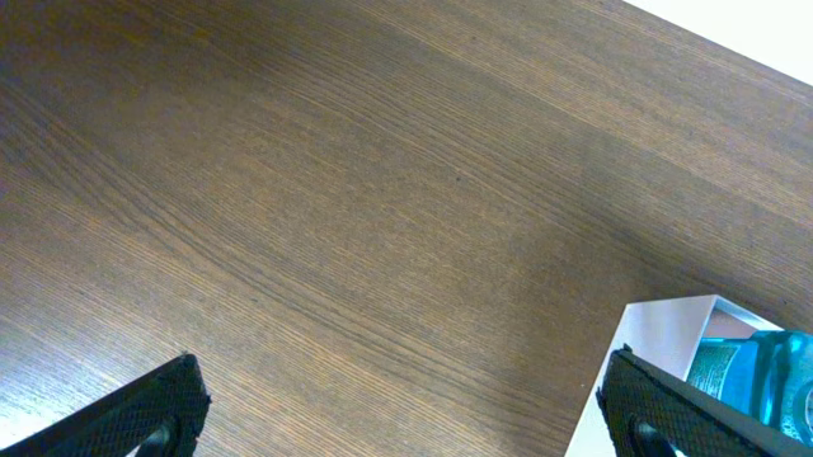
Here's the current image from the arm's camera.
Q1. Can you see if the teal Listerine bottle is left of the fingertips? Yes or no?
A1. no

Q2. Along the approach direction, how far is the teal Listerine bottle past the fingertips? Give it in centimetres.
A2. ~9.8 cm

